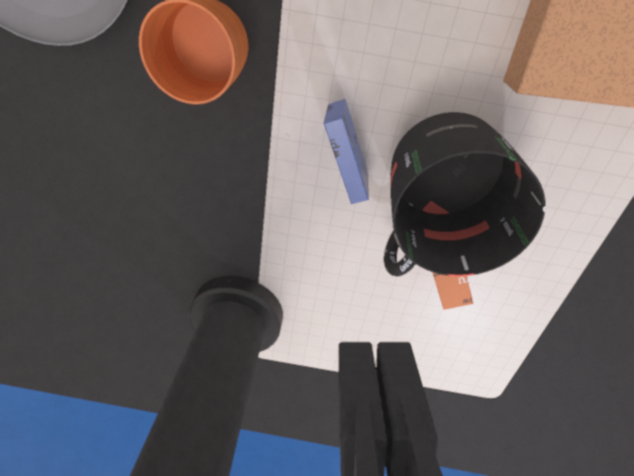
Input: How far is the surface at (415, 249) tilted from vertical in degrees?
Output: 0
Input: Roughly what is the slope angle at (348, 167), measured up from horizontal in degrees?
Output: 0
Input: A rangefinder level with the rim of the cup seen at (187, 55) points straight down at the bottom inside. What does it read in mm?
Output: 41
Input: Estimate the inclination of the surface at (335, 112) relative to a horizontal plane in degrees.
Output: 90
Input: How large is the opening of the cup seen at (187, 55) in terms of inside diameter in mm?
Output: 53
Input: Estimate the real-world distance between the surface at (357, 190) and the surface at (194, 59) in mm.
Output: 141
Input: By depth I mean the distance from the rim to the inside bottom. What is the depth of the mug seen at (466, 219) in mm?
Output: 73
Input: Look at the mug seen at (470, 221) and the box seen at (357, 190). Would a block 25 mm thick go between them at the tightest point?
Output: No.
